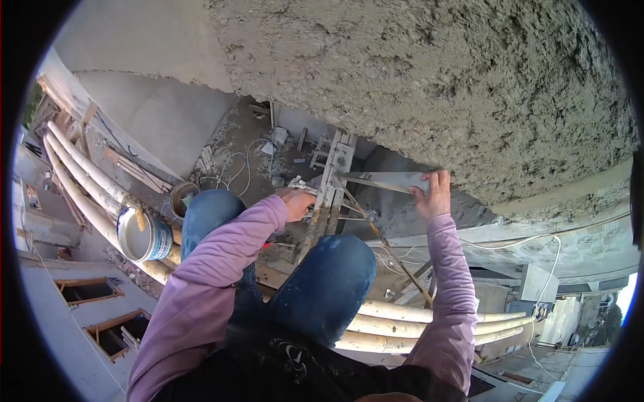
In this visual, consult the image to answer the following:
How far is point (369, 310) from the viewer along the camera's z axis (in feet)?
2.548

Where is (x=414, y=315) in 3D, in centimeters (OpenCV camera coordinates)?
(39.8, 54.8, 80.3)

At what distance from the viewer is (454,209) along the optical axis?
3.272ft

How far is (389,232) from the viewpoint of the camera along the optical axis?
1.730m

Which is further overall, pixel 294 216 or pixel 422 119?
pixel 294 216

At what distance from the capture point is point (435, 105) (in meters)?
0.291

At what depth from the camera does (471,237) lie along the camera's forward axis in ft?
2.719

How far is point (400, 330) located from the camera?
769mm

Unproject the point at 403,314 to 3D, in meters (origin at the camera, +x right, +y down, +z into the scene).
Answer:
(0.335, 0.523, 0.794)

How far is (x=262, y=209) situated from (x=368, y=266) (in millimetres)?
252

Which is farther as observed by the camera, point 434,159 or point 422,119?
point 434,159

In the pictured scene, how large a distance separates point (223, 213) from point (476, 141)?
1.690 ft

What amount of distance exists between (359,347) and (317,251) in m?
0.566

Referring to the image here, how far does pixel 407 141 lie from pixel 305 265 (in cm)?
35.4

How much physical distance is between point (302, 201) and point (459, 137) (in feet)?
1.189

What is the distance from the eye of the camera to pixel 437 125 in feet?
1.100

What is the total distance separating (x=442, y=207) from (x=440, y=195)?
0.094 ft

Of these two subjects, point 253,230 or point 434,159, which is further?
point 434,159

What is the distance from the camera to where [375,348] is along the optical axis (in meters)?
0.694

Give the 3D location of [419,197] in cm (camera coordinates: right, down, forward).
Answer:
(21.7, -0.5, 47.3)

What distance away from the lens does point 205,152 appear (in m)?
3.361
